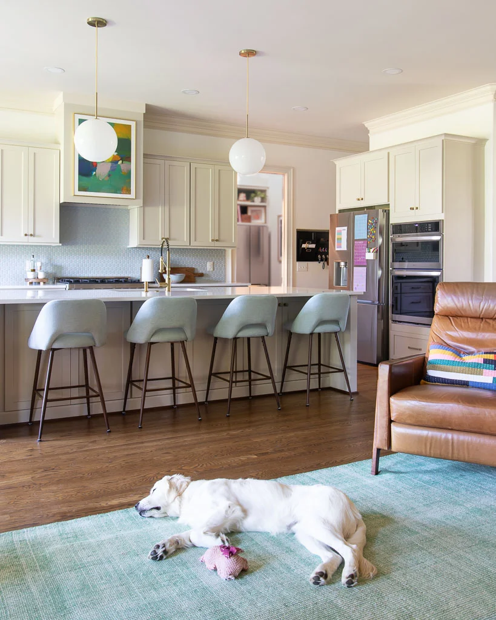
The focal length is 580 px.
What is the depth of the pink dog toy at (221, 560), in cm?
196.1
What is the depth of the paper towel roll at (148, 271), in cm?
429.3
